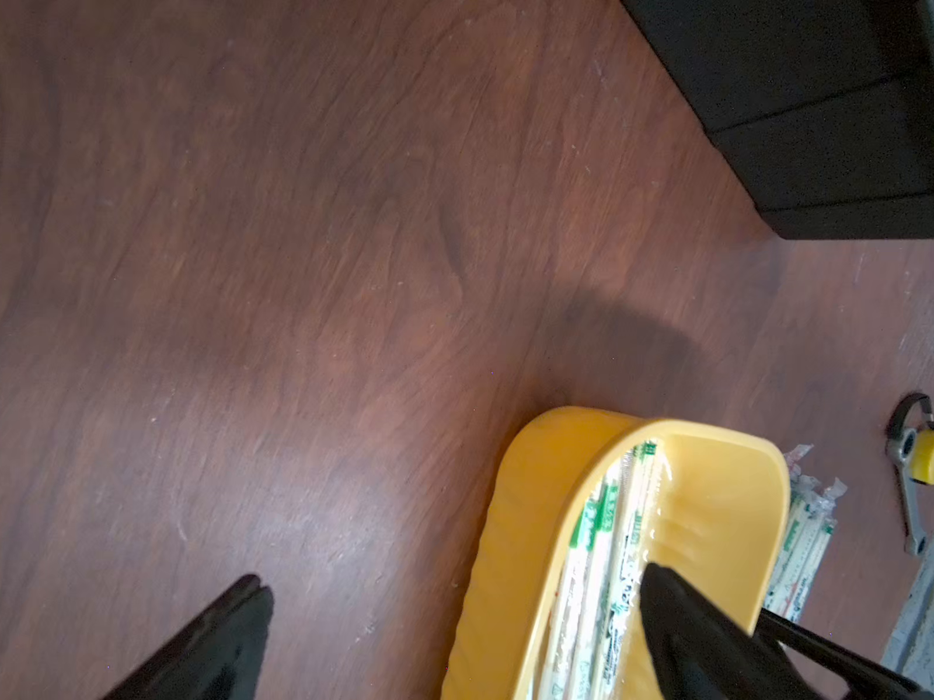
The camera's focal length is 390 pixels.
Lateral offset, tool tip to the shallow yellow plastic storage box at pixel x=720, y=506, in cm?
Right by 15.4 cm
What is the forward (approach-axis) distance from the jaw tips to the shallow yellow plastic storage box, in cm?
~10.8 cm
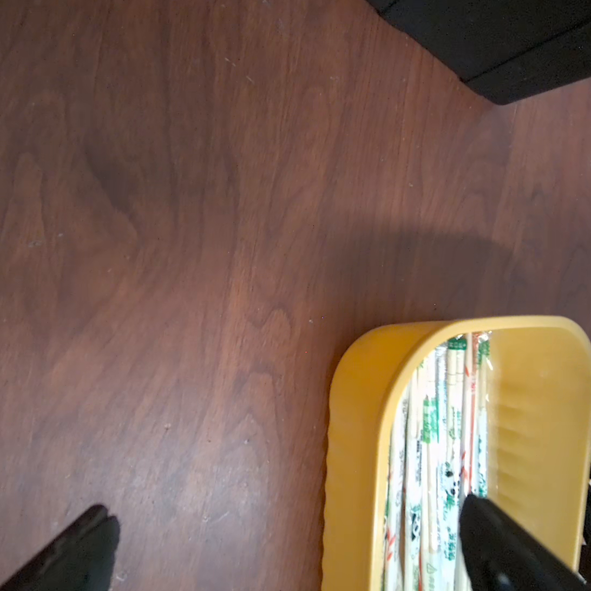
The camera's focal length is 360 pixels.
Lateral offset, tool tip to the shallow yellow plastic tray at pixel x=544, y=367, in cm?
Right by 16.4 cm
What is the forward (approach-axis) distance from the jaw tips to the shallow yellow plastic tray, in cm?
~13.1 cm
